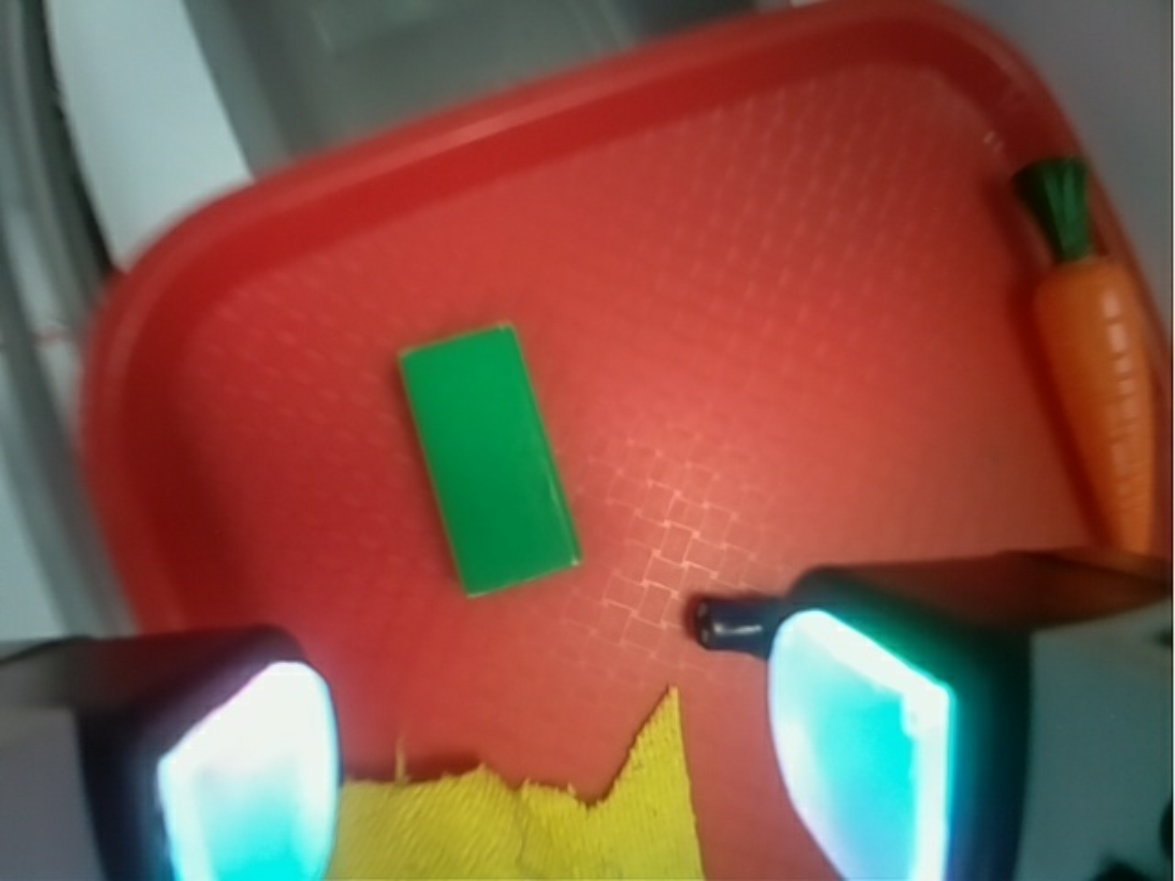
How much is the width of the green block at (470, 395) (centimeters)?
2.9

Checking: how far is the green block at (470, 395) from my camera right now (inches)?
5.6

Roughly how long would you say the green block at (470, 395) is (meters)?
0.059

